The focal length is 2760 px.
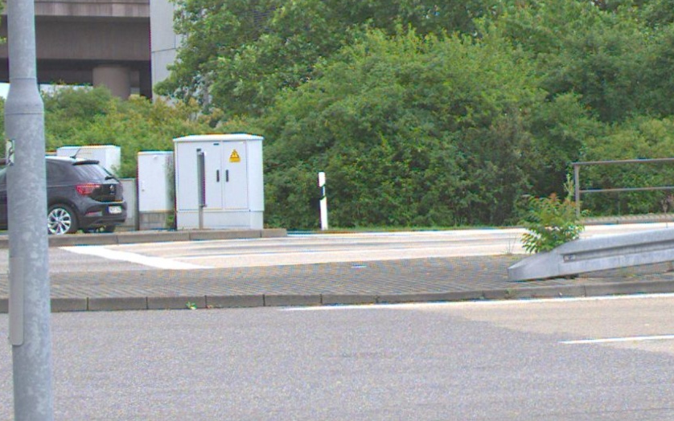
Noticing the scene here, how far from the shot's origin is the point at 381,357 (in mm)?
18623

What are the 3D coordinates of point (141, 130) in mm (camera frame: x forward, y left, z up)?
(53537, 3803, 1550)

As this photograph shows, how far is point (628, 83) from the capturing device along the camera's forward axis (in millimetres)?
53495

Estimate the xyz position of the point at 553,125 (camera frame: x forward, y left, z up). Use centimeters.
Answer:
(5176, -407, 159)

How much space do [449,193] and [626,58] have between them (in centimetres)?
516

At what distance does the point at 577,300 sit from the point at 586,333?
3933 millimetres

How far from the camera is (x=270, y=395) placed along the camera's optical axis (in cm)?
1616

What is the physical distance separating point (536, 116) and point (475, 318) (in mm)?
29333

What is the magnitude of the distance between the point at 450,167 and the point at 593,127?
277cm

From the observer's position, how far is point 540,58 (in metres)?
54.0

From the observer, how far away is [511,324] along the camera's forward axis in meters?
21.1

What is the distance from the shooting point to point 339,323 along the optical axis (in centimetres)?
2177

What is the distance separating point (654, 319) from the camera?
21798 millimetres

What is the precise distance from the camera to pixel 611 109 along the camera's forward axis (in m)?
51.8

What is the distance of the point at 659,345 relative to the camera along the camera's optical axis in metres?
19.4

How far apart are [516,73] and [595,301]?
27162 millimetres

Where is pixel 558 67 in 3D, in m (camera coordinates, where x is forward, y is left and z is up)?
(51.56, -4.16, 2.66)
